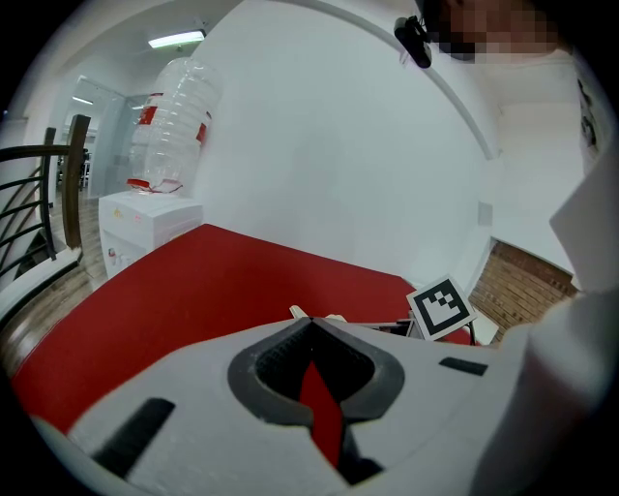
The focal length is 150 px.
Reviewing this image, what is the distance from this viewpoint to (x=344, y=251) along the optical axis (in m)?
0.730

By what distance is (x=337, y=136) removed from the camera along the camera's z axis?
53.2 centimetres

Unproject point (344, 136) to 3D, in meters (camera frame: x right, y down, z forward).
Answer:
(0.148, -0.481, 0.536)

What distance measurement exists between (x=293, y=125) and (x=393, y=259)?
2.828ft

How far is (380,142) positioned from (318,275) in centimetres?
67.1

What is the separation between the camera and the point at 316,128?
50.9cm

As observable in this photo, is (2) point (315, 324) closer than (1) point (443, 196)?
Yes

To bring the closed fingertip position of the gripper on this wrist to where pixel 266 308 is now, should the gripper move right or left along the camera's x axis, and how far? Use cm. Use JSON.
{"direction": "left", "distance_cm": 10.1}

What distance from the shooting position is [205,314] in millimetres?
211

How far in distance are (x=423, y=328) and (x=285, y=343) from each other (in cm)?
15.2

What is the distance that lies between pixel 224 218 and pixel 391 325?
0.668 m

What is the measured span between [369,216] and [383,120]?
488 millimetres

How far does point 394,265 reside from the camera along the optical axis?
829mm

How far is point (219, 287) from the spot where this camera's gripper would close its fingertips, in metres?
0.274

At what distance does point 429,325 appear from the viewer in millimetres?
123

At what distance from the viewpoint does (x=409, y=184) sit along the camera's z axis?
663mm

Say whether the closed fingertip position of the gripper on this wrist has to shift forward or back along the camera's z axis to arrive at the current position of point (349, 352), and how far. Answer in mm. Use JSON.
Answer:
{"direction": "back", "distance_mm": 46}

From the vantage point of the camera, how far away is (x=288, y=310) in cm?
30.6

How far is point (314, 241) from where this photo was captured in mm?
683

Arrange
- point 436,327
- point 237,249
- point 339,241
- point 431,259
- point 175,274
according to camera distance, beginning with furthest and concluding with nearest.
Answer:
point 431,259 > point 339,241 > point 237,249 > point 175,274 > point 436,327

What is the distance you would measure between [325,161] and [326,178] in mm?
75

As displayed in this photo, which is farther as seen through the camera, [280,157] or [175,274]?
[280,157]

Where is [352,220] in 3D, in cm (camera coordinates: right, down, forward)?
(20.1, -12.8, 67.8)

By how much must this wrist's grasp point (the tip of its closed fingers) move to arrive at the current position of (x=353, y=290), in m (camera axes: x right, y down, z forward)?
(0.146, 0.102, 0.391)

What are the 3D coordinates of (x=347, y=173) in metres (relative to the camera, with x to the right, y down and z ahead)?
(0.164, -0.325, 0.598)

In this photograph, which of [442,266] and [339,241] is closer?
[339,241]

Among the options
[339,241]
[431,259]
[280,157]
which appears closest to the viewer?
[280,157]
